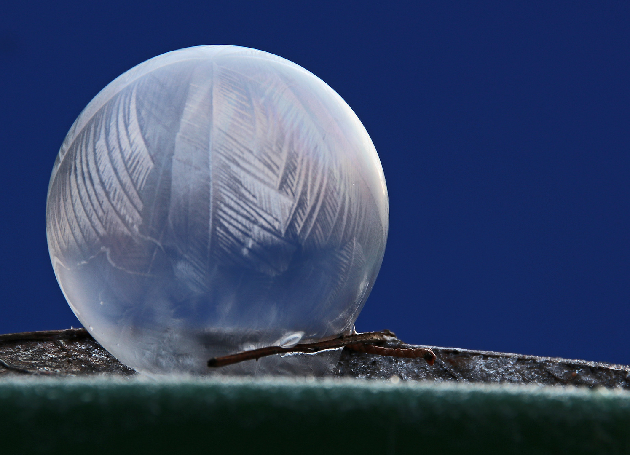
Give me the depth of the thin twig @ (331, 345).
[1] 108 millimeters
[2] 237 millimeters
[3] 349 millimeters
[4] 160 millimeters
[1] 108 millimeters

